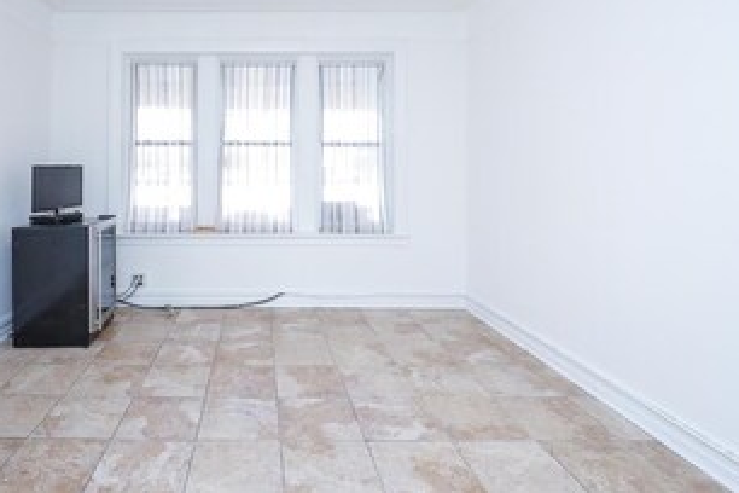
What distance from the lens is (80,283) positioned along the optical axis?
10.4ft

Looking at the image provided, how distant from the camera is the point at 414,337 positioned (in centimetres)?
396

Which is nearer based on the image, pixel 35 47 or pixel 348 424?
pixel 348 424

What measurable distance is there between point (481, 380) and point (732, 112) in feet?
6.04

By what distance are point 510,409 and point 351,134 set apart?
2.52 m

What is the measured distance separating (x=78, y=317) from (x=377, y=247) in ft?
8.19

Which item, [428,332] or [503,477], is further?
[428,332]

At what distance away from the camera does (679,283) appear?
2.58 m

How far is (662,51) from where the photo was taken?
8.17ft

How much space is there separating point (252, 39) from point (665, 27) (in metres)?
2.90

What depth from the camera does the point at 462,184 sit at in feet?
15.2

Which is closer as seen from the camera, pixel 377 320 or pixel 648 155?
pixel 648 155

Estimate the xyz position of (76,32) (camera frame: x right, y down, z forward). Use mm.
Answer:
(-2557, -1842, 3578)

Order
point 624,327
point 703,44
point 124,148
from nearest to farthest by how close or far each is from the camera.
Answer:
point 703,44, point 624,327, point 124,148

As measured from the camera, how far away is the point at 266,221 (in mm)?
4369

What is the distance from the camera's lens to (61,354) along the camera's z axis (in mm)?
3078

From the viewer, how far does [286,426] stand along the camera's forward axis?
2.53m

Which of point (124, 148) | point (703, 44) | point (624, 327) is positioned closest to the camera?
point (703, 44)

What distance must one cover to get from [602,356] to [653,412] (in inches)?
15.0

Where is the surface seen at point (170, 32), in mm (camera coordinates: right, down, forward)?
(-1756, -1863, 3780)

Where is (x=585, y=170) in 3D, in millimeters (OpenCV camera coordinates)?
(1134, -479, 3109)

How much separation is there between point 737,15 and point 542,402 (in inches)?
78.8

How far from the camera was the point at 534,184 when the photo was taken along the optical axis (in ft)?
11.8
